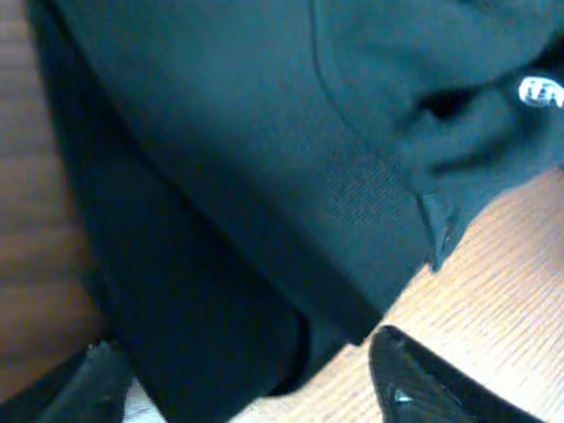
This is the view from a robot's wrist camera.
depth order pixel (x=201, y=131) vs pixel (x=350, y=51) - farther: Pixel (x=350, y=51)
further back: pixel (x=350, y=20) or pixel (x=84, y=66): Pixel (x=350, y=20)
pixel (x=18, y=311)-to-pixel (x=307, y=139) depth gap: 3.2cm
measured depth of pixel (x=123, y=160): 9.2cm
